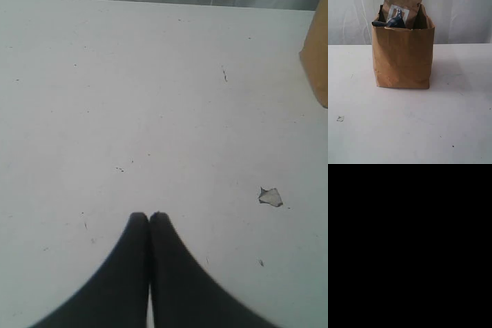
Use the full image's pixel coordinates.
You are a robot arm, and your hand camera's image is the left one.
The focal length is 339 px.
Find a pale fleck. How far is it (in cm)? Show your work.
Location: (271, 197)
Opposite edges: (258, 196), (280, 197)
Span in pixels = sqrt((280 - 258)^2 + (197 - 196)^2) = 22 px
Physical span ≈ 1.9 cm
Distance = focal length * physical span / span in pixels = 339 * 1.9 / 22 = 29.3 cm
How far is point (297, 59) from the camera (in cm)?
49.5
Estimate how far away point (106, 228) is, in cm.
27.0
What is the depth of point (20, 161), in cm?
32.4
